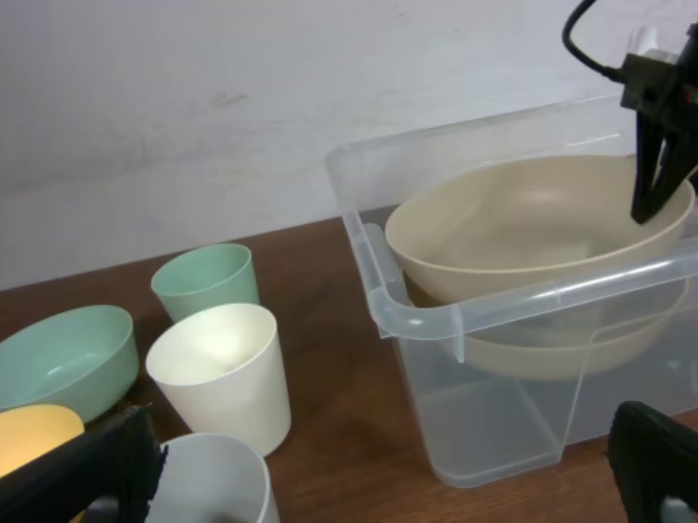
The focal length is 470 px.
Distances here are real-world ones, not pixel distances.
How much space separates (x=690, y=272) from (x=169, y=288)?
0.35m

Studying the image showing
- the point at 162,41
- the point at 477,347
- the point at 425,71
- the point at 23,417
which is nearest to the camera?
the point at 477,347

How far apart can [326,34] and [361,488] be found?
1.525ft

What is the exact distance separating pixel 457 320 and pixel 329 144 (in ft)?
1.46

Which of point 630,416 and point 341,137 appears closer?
point 630,416

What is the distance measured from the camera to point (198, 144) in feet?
1.87

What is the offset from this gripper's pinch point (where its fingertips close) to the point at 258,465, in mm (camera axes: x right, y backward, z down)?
(-47, -119, 57)

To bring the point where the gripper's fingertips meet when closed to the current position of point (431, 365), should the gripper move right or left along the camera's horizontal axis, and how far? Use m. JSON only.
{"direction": "right", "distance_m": 0.030}

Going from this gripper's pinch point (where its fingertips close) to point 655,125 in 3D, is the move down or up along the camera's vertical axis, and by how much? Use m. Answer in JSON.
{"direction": "up", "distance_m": 0.126}

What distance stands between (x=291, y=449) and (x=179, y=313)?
13.0 centimetres

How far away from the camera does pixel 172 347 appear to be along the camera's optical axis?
0.30 meters

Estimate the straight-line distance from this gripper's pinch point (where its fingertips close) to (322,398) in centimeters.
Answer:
26.4

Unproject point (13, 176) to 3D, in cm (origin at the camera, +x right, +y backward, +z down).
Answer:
(-37.9, -56.7, -9.7)

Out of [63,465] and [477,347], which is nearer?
[63,465]

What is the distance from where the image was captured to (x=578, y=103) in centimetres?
41.7

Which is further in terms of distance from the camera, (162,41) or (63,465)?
(162,41)

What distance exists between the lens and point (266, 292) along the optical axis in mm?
498

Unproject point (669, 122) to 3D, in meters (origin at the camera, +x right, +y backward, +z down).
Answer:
(0.194, -0.268, -0.084)

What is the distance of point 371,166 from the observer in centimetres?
41.4

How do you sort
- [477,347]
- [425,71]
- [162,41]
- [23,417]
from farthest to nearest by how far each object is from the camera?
1. [425,71]
2. [162,41]
3. [23,417]
4. [477,347]

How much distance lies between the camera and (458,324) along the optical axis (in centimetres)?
18.3

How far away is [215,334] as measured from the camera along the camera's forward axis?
1.060ft

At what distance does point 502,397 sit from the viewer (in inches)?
8.94

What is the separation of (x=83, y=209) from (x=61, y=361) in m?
0.23

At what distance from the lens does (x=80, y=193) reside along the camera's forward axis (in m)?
0.58

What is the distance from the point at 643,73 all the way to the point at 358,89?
0.34 meters

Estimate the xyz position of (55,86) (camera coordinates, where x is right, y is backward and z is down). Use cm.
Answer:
(-31.1, -52.9, -18.7)
